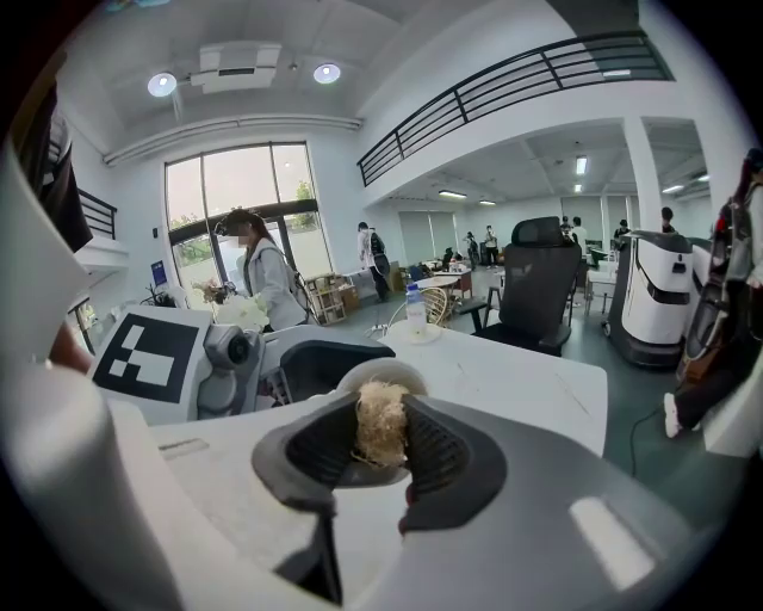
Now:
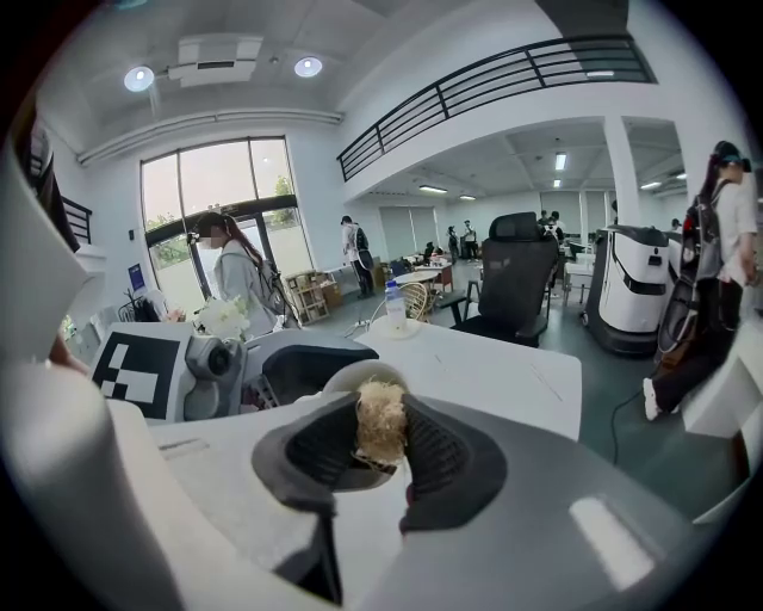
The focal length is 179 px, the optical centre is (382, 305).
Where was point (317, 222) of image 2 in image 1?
[337, 226]
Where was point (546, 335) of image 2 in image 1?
[568, 345]
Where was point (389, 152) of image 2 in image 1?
[408, 157]
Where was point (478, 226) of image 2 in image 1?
[499, 231]
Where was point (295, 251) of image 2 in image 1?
[314, 254]
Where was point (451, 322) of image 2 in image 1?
[471, 329]
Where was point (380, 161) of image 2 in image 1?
[400, 166]
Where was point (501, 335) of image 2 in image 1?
[523, 343]
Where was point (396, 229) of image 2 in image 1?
[415, 234]
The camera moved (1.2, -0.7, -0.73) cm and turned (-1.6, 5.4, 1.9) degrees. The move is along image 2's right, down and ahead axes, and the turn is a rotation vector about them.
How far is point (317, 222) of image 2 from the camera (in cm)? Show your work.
In image 1: (337, 226)
Lens distortion: small
Without the rotation = (337, 226) rotated by (1.6, -5.4, -1.9) degrees = (315, 219)
Disparity in y = 219 - 222 = -3 px, too small to triangulate
Estimated depth ≈ 412.3 cm
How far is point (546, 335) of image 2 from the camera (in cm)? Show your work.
In image 1: (568, 345)
Lens distortion: too large to triangulate
Estimated depth ≈ 144.8 cm
